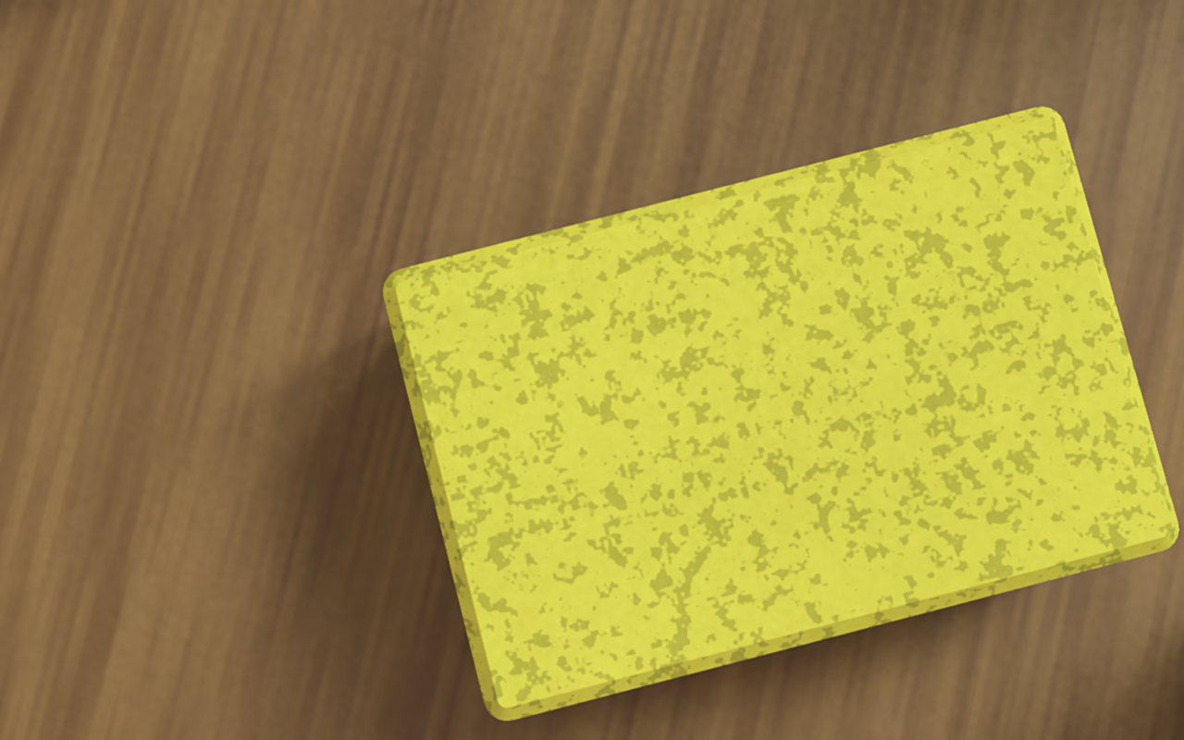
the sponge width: 6.2 centimeters.
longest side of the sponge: 9.5 centimeters.
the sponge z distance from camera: 20.1 centimeters.
